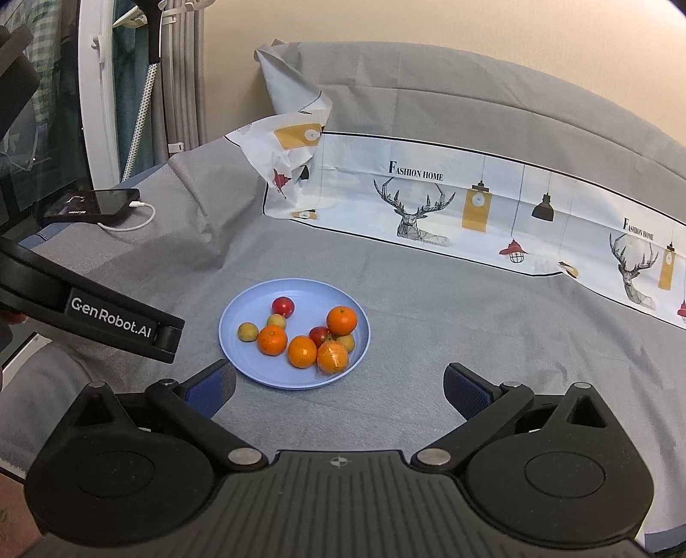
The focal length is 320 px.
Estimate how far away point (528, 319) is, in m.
0.479
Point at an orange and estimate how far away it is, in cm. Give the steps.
Position in the image: (301, 349)
Opposite edges: (302, 335), (302, 368)
Size in the image = 368 − 335 = 33 px
Physical size ≈ 3.9 cm
Depth = focal length × physical size / size in the image = 320 × 3.9 / 33 = 37.8 cm
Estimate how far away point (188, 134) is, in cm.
92.6
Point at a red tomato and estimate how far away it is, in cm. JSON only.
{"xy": [284, 307], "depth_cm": 43.7}
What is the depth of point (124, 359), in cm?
30.7
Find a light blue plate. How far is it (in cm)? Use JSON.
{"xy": [313, 297], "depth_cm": 47.6}
